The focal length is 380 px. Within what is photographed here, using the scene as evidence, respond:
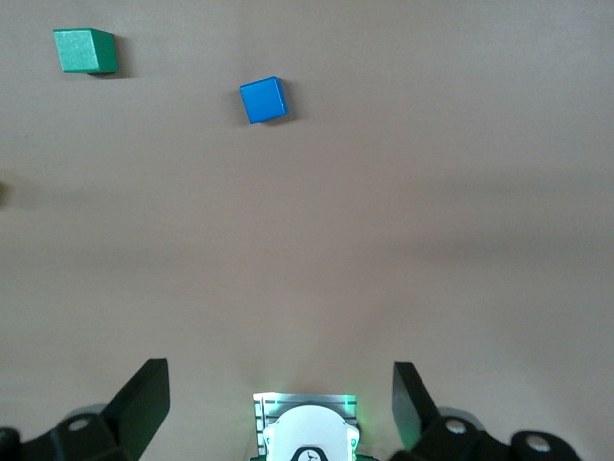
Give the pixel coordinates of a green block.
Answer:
(87,49)

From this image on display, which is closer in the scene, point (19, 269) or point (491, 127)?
point (491, 127)

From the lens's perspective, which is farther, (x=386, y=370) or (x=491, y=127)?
(x=386, y=370)

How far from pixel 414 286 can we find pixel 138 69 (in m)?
0.53

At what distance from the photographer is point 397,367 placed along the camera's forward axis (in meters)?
0.14

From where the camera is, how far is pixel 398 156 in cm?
55.7

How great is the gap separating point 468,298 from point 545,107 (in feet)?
1.02

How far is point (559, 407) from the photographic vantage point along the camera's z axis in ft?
2.30

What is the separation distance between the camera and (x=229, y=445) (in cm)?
76.5

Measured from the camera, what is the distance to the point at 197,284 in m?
0.64

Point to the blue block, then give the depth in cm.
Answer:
(264, 101), 49.3 cm

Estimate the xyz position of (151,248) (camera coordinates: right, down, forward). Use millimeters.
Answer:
(-253, 29, 621)

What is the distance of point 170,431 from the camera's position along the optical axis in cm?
75.8

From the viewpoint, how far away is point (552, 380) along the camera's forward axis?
26.85 inches

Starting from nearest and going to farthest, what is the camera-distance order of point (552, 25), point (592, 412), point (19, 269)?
1. point (552, 25)
2. point (19, 269)
3. point (592, 412)

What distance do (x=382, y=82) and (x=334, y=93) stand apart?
0.07 m

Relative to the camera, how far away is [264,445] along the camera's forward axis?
0.76 meters

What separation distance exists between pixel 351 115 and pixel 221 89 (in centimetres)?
18.6

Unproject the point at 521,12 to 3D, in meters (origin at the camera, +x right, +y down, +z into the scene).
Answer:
(0.278, -0.282, 0.488)
